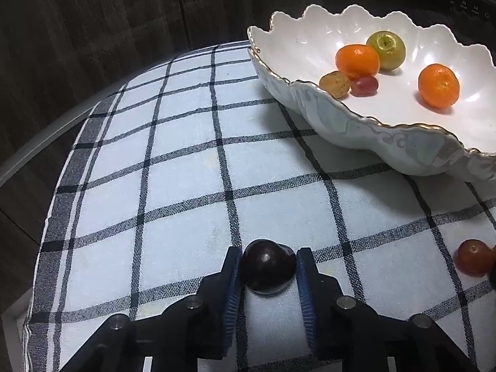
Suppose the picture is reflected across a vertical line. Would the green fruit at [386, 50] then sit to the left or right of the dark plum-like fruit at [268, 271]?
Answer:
left
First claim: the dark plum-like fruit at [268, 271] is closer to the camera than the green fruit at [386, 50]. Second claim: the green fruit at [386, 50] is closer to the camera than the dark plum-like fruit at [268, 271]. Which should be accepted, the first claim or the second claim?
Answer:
the first claim
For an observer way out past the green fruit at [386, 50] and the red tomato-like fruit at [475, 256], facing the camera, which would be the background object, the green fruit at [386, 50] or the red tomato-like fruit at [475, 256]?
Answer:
the red tomato-like fruit
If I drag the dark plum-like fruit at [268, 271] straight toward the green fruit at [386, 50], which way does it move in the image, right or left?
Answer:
right
